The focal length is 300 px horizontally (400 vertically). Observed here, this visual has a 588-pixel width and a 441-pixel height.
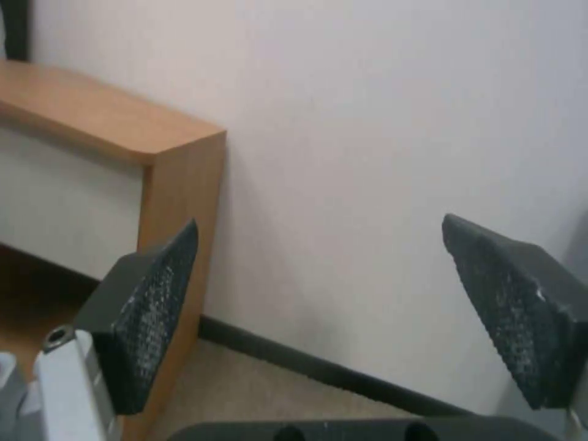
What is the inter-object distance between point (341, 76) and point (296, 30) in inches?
4.78

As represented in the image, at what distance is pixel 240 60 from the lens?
0.665 metres

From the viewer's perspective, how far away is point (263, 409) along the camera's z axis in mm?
708

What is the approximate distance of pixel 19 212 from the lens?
1.403ft

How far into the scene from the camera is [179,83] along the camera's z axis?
687 millimetres

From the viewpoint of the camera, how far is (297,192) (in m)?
0.737

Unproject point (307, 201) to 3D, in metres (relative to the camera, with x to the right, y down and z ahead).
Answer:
(0.032, -0.032, 0.740)

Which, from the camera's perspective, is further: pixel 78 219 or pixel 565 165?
pixel 565 165

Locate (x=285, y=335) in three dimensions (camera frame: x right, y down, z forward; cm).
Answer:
(-2.7, 24.8, 84.0)

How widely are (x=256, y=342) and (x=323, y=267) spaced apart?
246 mm

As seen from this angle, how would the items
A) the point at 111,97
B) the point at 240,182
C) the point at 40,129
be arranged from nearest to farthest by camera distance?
the point at 40,129 < the point at 111,97 < the point at 240,182

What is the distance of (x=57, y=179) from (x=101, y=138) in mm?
102

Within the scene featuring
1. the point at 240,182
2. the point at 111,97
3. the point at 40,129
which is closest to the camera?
the point at 40,129

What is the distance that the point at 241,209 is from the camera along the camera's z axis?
0.756 m

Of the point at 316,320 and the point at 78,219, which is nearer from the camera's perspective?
the point at 78,219

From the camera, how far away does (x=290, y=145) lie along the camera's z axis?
70.7 cm

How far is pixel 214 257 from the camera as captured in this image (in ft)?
2.583

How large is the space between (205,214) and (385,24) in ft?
1.609

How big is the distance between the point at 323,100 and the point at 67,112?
1.549ft

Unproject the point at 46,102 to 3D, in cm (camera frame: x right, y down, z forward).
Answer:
(-35.9, -12.6, 42.7)

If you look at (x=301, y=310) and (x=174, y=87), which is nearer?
(x=174, y=87)

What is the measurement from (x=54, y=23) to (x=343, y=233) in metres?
0.770

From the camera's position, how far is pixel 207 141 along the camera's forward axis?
57.9cm
